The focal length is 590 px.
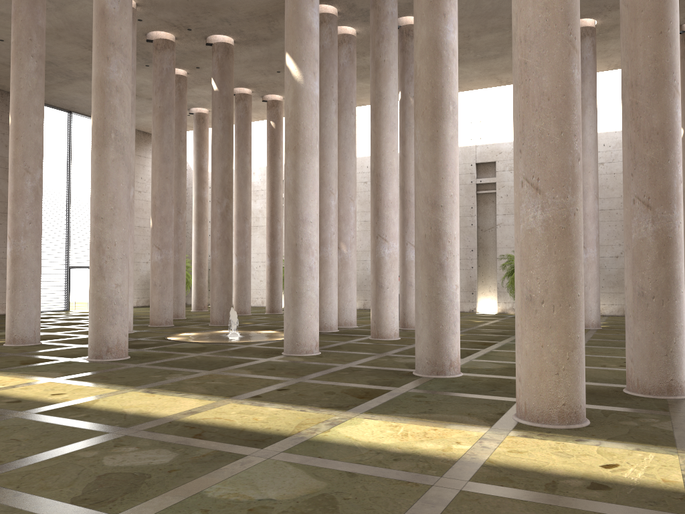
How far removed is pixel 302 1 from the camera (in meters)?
13.4

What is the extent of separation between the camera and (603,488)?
4839mm

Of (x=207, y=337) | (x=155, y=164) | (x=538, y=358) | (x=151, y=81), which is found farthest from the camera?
(x=151, y=81)

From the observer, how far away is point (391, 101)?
16678 mm

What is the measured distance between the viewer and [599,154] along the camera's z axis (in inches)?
1052

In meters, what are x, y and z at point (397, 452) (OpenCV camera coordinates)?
(0.54, 1.93, 5.84)

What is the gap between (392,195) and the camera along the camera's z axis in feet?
54.4

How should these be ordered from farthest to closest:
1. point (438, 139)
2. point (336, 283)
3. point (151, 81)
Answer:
point (151, 81) > point (336, 283) > point (438, 139)

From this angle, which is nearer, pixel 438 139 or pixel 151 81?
pixel 438 139

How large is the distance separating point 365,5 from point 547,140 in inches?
552

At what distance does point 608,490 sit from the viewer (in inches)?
189

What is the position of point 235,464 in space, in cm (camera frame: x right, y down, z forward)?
(-99, 191, 547)

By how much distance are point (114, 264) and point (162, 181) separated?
9.25 meters

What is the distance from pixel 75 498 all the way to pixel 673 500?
4.64 m

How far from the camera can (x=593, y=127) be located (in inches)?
793

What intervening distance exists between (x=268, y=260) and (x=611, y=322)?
1514 cm

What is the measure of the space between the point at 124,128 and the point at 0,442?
26.4 ft

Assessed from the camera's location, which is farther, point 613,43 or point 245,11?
point 613,43

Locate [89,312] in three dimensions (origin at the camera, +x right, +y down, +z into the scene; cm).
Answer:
(-530, 117, 1245)

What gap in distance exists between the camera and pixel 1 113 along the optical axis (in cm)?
2771

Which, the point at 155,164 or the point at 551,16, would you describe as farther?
the point at 155,164

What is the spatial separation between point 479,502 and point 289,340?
8951mm

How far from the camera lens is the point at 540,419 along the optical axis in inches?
271
